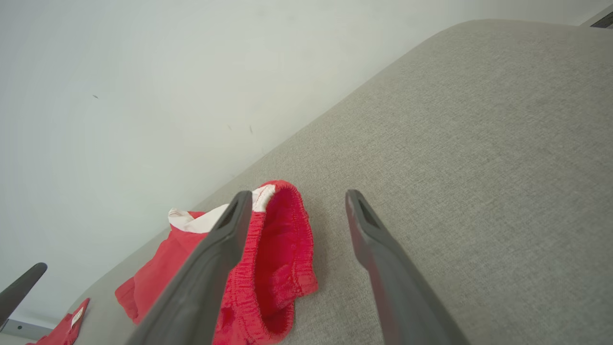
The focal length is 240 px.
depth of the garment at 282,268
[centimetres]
17.8 centimetres

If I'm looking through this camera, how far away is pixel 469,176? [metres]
0.177 metres

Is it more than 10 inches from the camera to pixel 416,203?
no

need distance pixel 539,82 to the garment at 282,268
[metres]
0.275 metres

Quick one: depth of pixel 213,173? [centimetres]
56.6 centimetres

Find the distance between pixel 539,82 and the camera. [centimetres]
19.7 centimetres

